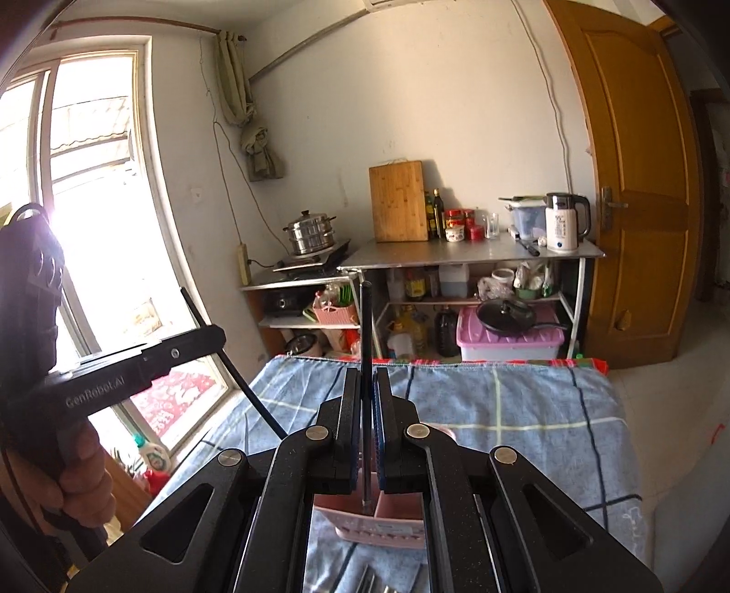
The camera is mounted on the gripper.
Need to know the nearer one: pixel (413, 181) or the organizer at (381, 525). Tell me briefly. the organizer at (381, 525)
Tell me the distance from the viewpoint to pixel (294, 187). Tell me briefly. About 167 centimetres.
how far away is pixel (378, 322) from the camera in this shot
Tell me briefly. Estimated at 148 centimetres.
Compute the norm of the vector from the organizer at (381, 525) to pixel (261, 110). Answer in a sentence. It comes to 211 centimetres.
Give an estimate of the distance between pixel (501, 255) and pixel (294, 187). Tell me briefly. About 131 centimetres apart.
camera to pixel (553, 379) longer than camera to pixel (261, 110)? No.
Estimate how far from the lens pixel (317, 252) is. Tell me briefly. Maybe 144 centimetres.
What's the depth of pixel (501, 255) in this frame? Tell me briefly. About 104 centimetres.
